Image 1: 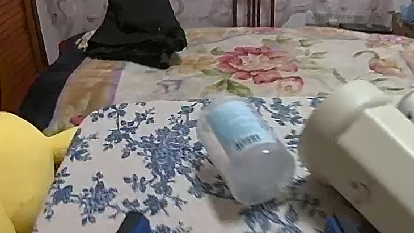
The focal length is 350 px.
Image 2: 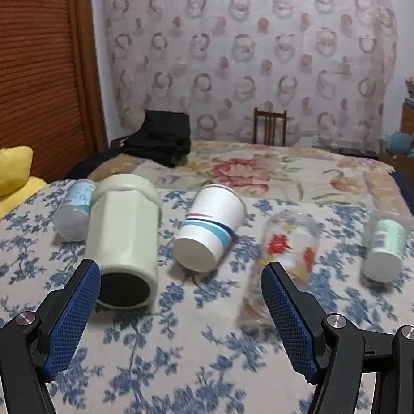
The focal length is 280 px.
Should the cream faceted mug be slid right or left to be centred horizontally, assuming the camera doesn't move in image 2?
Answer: right
